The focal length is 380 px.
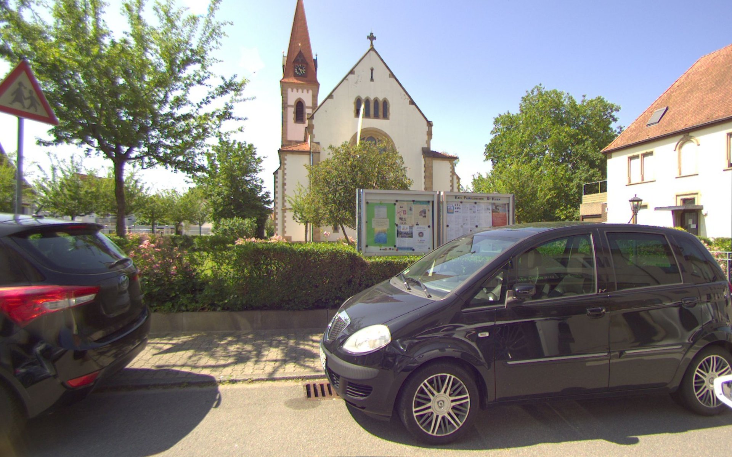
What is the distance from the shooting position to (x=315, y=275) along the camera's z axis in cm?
584

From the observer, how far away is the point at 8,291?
2.45 m

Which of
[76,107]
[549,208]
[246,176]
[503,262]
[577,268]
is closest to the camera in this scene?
[503,262]

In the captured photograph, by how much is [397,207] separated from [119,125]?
4535 millimetres

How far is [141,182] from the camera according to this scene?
78.1ft

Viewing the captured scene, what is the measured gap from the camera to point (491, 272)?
2902 mm

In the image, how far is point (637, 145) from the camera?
26.2 m

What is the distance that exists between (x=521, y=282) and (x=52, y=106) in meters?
7.00

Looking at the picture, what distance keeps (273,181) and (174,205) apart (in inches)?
357

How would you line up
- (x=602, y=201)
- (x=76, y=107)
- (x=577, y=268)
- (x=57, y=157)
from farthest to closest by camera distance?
(x=602, y=201)
(x=57, y=157)
(x=76, y=107)
(x=577, y=268)

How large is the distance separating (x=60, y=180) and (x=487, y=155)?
1743 inches

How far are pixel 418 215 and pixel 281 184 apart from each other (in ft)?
100

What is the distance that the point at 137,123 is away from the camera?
5903 mm

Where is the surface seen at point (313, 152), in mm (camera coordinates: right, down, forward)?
(-5156, -7056, 34837)

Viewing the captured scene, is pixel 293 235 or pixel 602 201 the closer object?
pixel 602 201

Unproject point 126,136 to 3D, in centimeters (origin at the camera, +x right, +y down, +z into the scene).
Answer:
(-347, -130, 537)

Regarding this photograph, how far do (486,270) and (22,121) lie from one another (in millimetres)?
6021

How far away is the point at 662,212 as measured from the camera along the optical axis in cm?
2437

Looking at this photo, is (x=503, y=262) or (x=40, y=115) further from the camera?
(x=40, y=115)

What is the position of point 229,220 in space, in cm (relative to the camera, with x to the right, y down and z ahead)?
(-1250, -96, 3362)

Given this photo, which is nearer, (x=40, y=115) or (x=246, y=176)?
(x=40, y=115)

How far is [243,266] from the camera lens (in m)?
5.56

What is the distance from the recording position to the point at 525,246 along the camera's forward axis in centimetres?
305
